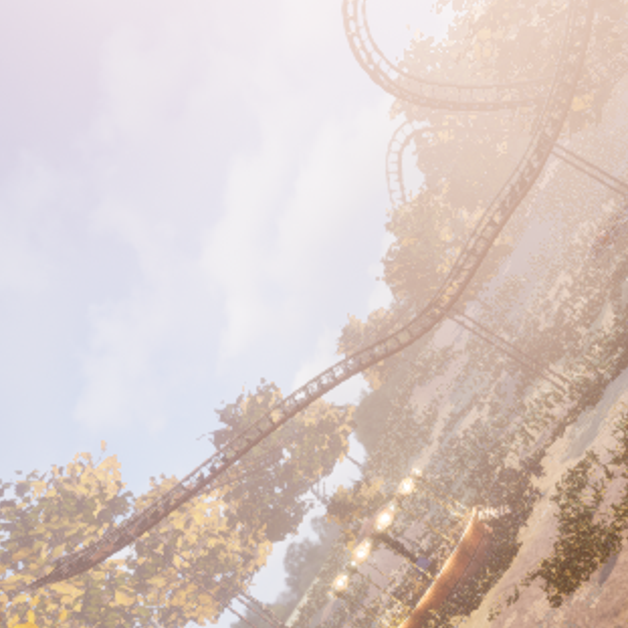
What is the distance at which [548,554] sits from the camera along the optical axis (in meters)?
19.0

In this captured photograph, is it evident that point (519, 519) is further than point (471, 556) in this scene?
No

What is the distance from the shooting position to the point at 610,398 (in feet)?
86.1

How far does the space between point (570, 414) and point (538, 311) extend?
96.6ft

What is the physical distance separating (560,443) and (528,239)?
176 feet

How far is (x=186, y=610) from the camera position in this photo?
64.6m

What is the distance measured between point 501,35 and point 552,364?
22879 mm

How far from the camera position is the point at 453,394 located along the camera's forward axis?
6906 cm

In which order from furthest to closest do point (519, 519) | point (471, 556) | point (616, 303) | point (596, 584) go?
point (616, 303) → point (471, 556) → point (519, 519) → point (596, 584)

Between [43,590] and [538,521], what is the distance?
4746 centimetres

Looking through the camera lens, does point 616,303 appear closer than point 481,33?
Yes

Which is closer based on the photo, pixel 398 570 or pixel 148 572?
pixel 398 570

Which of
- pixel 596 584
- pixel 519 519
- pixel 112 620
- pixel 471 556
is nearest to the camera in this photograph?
pixel 596 584

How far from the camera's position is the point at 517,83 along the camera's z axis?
4461 cm

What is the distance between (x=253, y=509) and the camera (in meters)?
65.1

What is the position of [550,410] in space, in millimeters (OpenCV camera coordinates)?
(13921, 5852, 36833)

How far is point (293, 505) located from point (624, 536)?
52.4 meters

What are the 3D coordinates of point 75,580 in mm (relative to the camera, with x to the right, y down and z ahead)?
(-21549, 24399, 56372)

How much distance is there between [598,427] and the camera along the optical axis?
24759mm

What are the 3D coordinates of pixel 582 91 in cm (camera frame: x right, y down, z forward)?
(1776, -1408, 4469)

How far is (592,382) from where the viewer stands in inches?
1218

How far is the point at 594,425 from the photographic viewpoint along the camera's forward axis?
25.7m

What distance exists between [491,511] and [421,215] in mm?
31074
